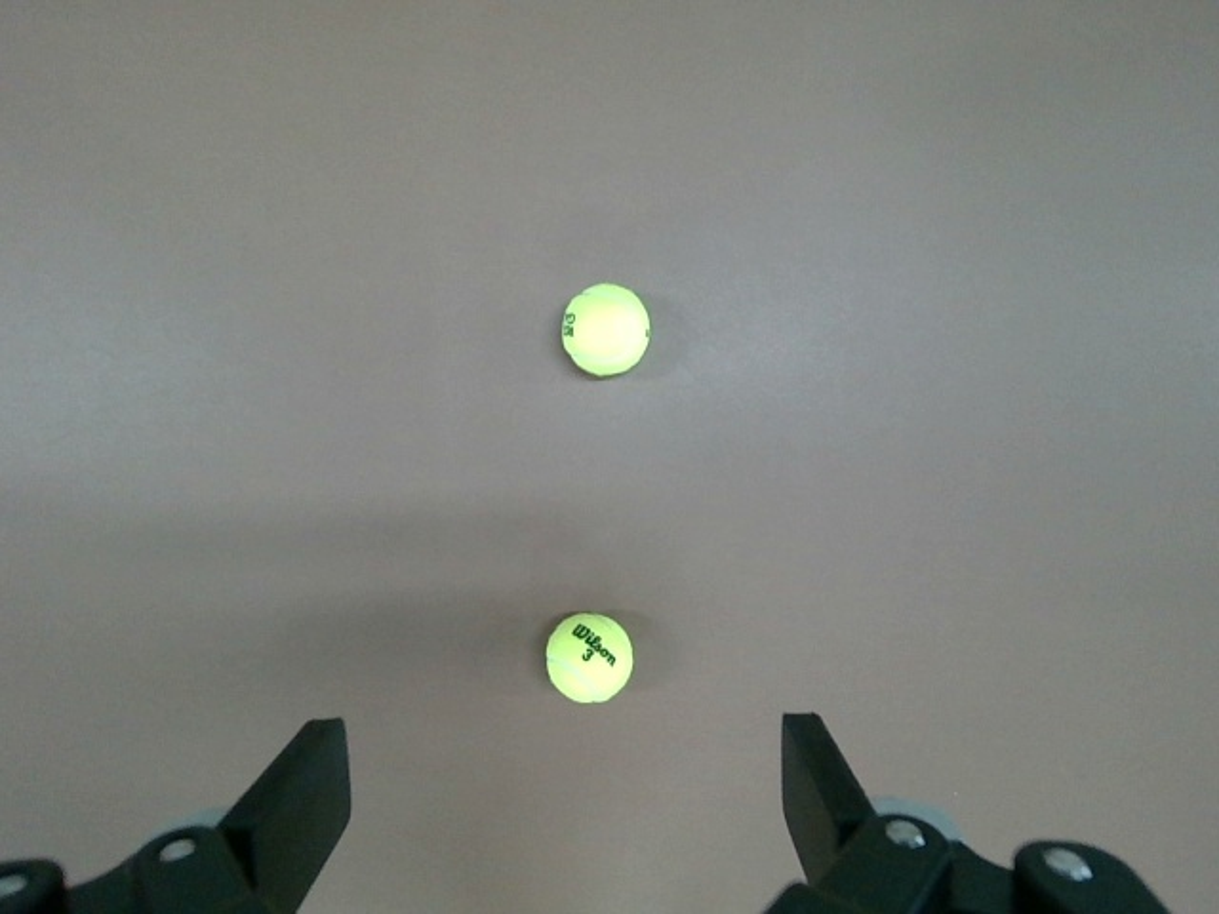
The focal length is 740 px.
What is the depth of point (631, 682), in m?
0.61
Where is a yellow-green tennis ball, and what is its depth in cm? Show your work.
Position in the image: (591, 657)
Edges: (589, 614), (589, 701)
Apparent size = 701 − 614 = 87 px
Physical size ≈ 6.5 cm
Distance = focal length × physical size ÷ apparent size = 740 × 6.5 ÷ 87 = 55.3 cm
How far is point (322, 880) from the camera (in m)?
0.62
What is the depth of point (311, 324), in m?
0.59
